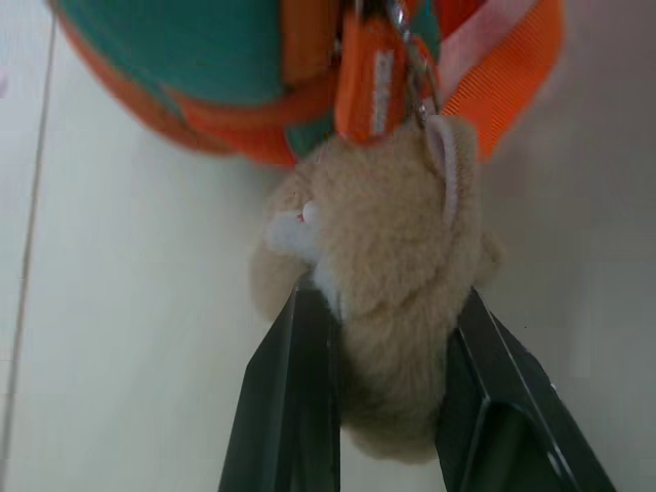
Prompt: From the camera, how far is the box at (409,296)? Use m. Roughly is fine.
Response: I don't see the box anywhere in the frame.

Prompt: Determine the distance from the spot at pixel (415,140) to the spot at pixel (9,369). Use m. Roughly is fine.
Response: approx. 0.21 m

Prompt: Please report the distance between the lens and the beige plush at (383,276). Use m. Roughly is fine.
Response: approx. 0.07 m

